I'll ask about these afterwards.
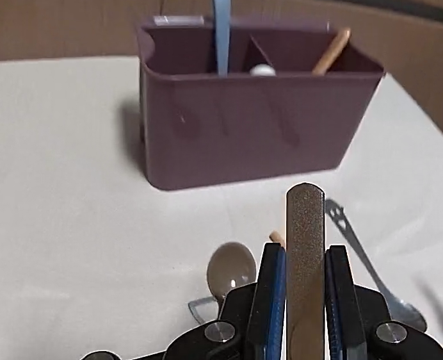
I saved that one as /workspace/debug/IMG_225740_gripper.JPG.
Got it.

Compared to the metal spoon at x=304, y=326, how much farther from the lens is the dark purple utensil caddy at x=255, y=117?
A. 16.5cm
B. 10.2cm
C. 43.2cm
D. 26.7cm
A.
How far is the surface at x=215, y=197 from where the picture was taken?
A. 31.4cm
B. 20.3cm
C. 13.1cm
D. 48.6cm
A.
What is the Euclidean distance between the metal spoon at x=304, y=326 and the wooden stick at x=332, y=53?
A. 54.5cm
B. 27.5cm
B.
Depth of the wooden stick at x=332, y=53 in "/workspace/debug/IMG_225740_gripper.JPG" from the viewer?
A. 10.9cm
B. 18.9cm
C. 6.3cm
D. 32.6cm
D.
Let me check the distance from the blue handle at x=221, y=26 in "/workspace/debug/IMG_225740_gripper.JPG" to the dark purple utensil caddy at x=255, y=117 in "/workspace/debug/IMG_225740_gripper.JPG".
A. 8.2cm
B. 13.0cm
A.
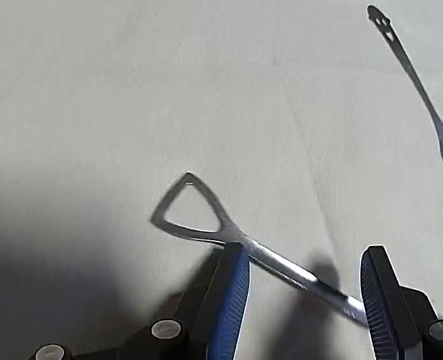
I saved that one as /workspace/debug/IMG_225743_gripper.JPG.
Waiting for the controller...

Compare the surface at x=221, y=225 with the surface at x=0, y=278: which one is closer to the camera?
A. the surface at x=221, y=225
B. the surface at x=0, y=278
B.
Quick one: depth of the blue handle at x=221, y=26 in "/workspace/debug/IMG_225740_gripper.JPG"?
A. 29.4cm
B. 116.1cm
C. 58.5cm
A.
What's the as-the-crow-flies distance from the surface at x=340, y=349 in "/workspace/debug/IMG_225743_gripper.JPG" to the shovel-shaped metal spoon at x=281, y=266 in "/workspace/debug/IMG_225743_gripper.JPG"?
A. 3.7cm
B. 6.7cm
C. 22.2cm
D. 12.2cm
A.
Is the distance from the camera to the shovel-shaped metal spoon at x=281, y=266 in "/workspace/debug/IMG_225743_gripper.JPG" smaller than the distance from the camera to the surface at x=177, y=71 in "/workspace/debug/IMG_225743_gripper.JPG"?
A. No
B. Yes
B.
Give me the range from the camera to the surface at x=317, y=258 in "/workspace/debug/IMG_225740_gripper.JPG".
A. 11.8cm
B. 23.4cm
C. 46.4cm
A.
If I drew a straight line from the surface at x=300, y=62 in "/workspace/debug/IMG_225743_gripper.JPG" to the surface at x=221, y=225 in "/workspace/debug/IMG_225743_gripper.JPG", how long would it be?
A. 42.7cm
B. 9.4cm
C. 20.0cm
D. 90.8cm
B.
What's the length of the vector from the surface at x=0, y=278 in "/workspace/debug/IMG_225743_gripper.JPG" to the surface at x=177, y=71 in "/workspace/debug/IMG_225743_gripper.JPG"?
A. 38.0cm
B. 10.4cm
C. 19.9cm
B.
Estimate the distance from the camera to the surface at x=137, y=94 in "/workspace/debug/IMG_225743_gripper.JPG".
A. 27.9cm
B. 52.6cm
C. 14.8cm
C.
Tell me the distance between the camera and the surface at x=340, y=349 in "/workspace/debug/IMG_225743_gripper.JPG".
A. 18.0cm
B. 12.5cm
B.
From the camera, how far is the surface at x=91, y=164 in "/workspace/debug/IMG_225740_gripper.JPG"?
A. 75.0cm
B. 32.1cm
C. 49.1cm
B.
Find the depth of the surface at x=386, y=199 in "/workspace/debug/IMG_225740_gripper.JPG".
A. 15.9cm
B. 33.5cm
B.
